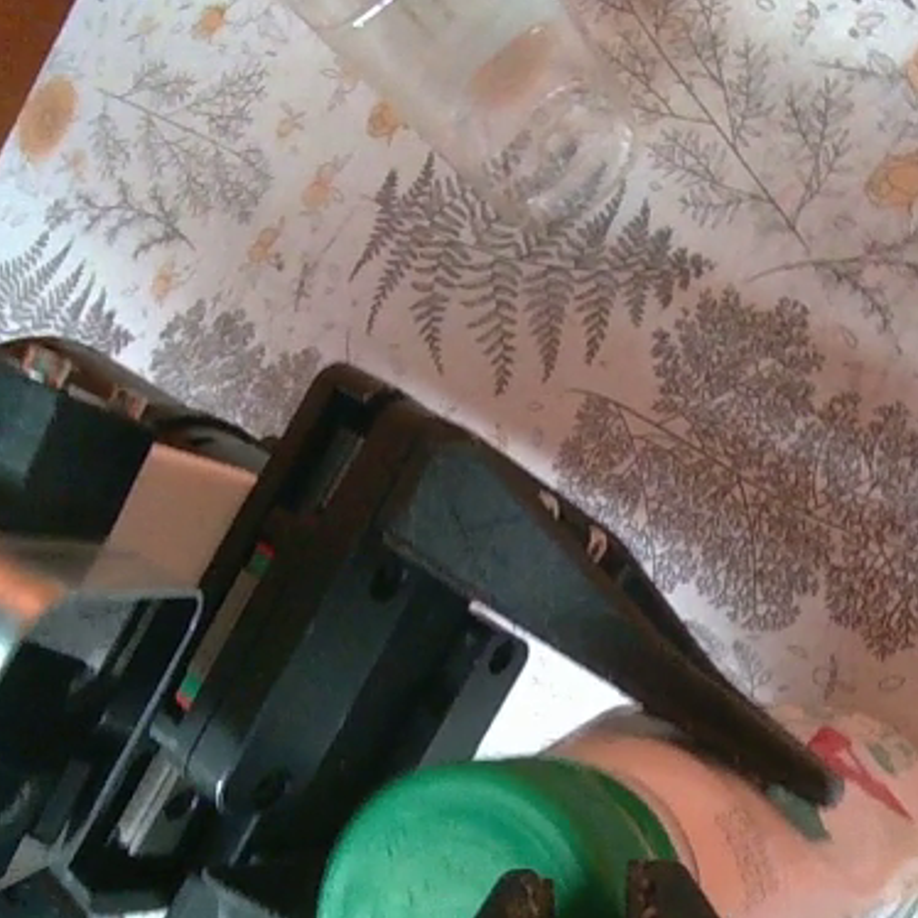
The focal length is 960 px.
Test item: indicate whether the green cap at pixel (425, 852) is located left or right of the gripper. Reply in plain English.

In the photo, the green cap at pixel (425, 852) is found to the left of the gripper.

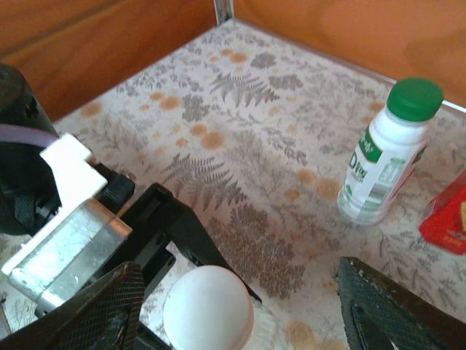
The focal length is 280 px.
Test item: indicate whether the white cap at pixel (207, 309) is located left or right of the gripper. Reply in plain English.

In the photo, the white cap at pixel (207, 309) is found to the left of the gripper.

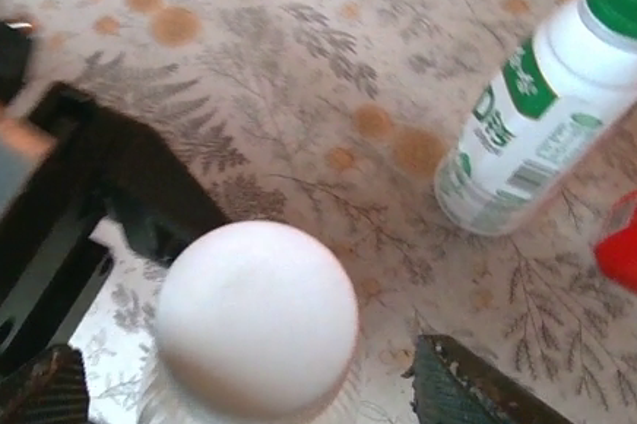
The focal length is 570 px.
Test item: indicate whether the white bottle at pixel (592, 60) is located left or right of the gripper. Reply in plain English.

In the photo, the white bottle at pixel (592, 60) is found to the right of the gripper.

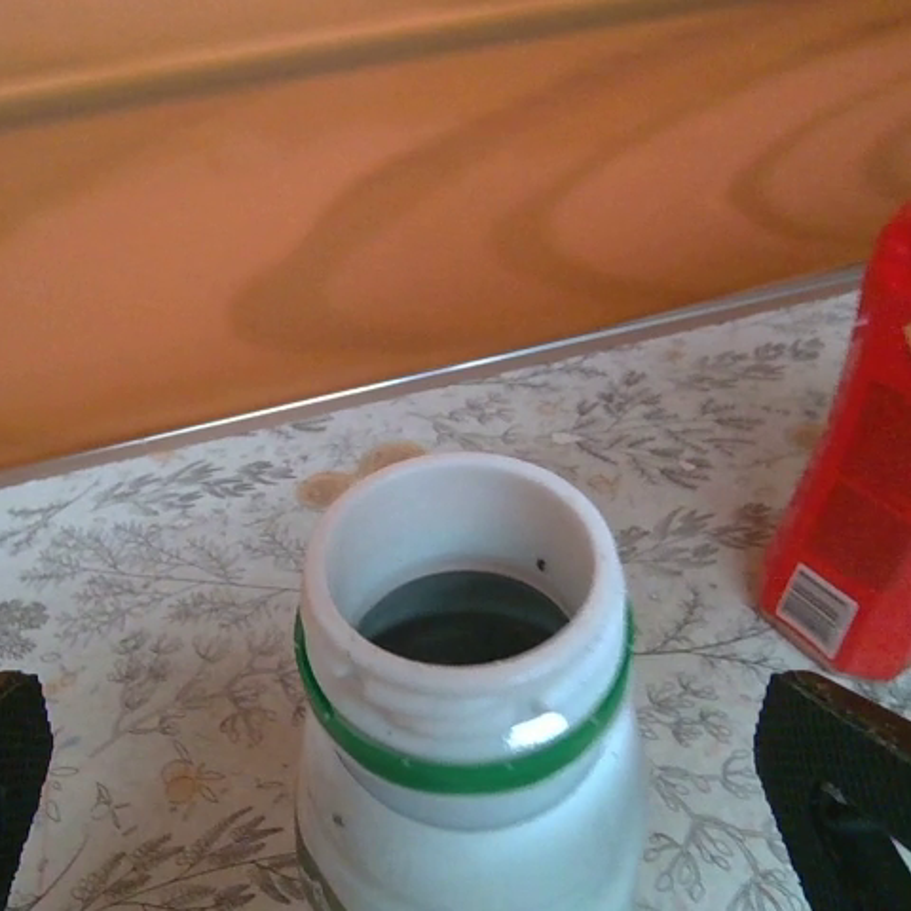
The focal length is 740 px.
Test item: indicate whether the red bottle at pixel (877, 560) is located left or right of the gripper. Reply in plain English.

In the photo, the red bottle at pixel (877, 560) is found to the right of the gripper.

